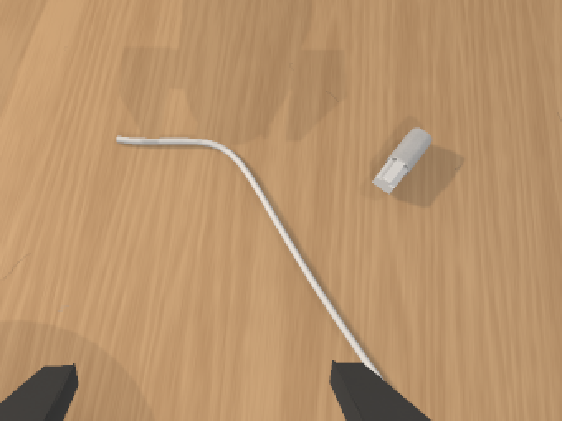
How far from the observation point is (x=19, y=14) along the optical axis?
10.40 inches

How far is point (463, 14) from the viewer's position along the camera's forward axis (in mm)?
319

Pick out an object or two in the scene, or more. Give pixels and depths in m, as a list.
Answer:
- plug (402, 159): 0.245 m

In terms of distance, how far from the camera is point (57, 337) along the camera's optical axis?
0.178 metres

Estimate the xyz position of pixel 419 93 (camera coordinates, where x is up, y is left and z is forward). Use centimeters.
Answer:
(6.5, -7.8, 28.3)

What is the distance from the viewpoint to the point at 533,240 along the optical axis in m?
0.249

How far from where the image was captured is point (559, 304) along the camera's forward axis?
234mm

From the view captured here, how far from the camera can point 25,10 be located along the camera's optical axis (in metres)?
0.266

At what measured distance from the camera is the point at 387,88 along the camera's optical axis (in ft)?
0.924

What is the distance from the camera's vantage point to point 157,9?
28.3cm
